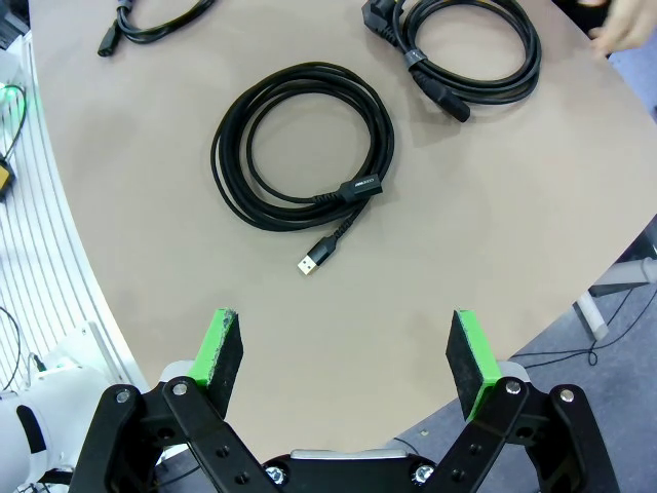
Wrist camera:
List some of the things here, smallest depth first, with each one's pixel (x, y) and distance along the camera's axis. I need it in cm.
black power cord: [447, 89], 27.4 cm
black power cord: [241, 188], 31.0 cm
black power cord: [121, 27], 35.3 cm
black power cord: [590, 352], 105.0 cm

